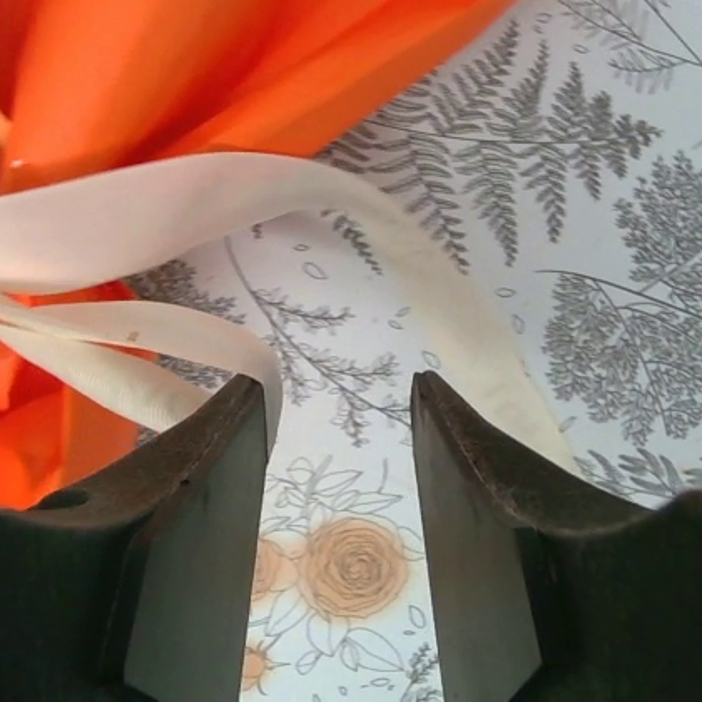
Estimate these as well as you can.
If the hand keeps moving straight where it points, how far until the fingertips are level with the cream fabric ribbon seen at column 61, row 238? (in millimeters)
27 mm
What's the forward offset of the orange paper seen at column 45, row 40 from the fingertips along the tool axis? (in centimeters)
6.5 cm
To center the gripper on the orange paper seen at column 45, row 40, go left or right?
Left
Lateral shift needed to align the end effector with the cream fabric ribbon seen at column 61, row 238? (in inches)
Left: 2.6 in
